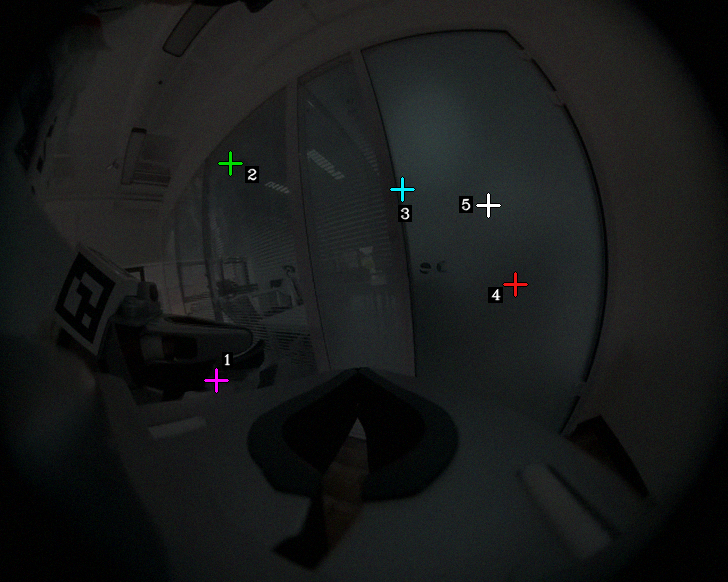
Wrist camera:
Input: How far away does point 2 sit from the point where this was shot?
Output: 893 millimeters
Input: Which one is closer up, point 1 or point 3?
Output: Point 1
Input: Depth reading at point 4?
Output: 496 millimeters
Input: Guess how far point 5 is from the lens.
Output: 489 millimeters
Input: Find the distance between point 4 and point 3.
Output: 548 millimeters
